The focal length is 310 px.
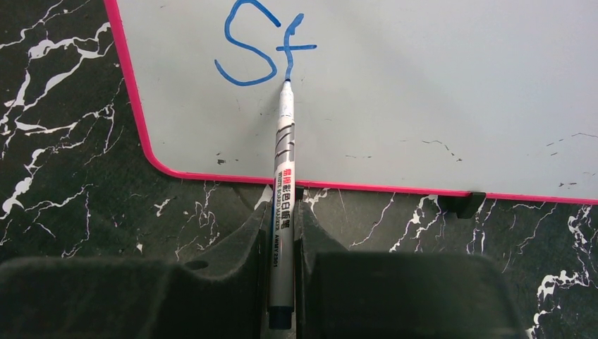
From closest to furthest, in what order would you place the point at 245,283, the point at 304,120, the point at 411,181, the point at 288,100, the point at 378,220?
the point at 245,283
the point at 288,100
the point at 304,120
the point at 411,181
the point at 378,220

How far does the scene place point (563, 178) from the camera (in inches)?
9.98

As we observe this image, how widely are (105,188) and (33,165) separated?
0.180 feet

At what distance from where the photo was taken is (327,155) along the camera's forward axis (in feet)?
0.739

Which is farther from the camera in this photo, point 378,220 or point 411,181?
point 378,220

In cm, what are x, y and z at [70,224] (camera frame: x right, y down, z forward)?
(-17.6, 4.0, 23.2)

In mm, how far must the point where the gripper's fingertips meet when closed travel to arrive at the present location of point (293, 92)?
77

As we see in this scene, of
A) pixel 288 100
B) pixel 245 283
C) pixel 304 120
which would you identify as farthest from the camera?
pixel 304 120

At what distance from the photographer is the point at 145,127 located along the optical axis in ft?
0.654

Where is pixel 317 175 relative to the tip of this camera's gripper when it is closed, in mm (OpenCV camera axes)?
(22, -15, 90)

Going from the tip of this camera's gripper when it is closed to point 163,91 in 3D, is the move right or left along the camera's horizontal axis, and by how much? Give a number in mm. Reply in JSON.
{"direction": "left", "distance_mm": 73}

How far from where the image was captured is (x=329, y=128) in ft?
0.681

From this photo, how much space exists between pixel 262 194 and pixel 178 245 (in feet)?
0.257

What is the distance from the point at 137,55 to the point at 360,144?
149 mm

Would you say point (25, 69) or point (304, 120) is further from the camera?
point (25, 69)

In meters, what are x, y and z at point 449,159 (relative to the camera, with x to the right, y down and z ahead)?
(0.115, -0.010, 0.233)

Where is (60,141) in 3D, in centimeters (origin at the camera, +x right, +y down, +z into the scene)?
(-18.8, -2.4, 23.8)

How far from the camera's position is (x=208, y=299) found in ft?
0.161

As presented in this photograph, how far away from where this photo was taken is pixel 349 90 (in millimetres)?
188

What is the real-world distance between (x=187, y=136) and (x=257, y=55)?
76 millimetres

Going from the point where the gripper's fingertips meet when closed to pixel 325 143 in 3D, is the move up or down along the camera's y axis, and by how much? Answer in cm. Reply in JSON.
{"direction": "up", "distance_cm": 3.8}

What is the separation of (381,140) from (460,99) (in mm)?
56

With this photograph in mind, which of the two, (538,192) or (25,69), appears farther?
(538,192)

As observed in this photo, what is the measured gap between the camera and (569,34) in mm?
170

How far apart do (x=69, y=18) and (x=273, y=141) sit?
0.206 meters

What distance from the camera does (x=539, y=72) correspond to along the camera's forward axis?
0.607 ft

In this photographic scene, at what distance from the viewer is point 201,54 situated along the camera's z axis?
0.551 feet
